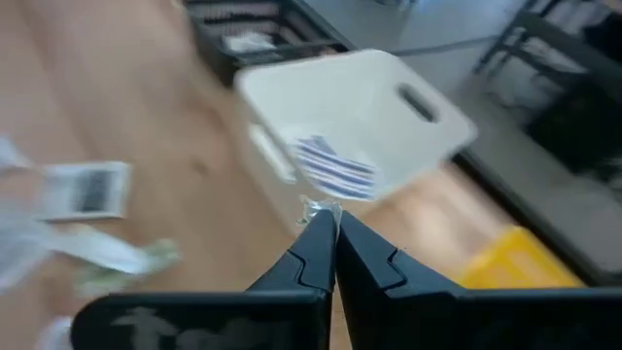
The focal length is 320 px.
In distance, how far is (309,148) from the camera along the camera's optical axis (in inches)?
12.97

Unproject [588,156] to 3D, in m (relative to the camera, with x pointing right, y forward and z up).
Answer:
(1.864, 2.088, 0.110)

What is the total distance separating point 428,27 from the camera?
3.115m

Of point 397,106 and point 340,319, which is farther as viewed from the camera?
point 397,106

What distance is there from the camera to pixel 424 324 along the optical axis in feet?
0.142

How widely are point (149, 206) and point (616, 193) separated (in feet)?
9.724

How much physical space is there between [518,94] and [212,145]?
3.131m

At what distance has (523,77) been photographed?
2930 millimetres

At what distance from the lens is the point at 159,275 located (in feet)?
0.713

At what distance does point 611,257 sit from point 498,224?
6.867 feet

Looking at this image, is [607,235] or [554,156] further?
[554,156]

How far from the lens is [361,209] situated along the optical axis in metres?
0.249

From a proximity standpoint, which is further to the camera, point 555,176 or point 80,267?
point 555,176

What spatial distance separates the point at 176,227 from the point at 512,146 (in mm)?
2476

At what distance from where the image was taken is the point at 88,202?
0.232 m

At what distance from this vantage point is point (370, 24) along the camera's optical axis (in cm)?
276.2

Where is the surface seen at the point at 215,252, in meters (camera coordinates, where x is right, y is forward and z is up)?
(-0.071, 0.239, -0.060)
